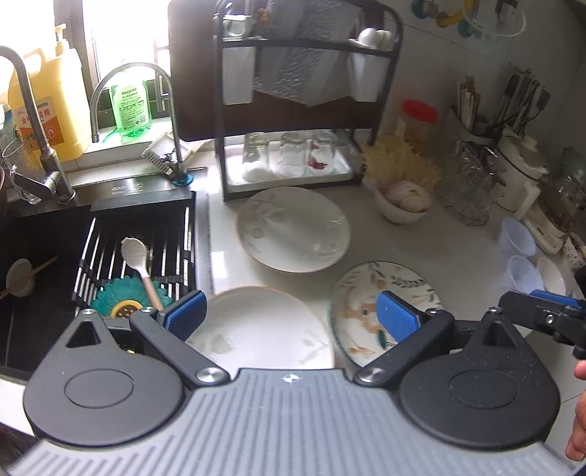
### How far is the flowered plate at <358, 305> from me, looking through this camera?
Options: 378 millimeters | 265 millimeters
378 millimeters

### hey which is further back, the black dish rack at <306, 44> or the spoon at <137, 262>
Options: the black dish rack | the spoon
the spoon

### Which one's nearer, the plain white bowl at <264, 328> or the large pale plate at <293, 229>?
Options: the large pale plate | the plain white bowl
the plain white bowl

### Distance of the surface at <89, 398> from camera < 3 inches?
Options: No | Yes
Yes

